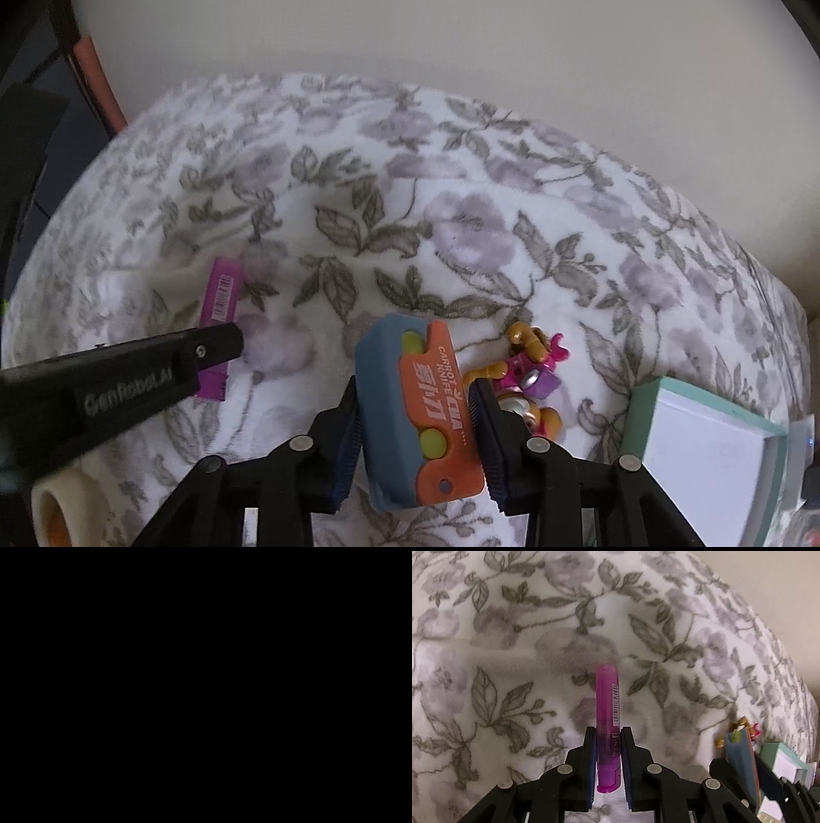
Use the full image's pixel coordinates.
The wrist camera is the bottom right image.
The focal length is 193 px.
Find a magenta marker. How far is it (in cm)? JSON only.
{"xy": [607, 719], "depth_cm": 11.3}
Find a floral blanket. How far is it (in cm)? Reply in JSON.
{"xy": [497, 625], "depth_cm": 15.5}
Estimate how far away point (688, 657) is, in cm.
19.6
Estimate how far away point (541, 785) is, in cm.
6.8
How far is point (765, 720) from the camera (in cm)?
21.8
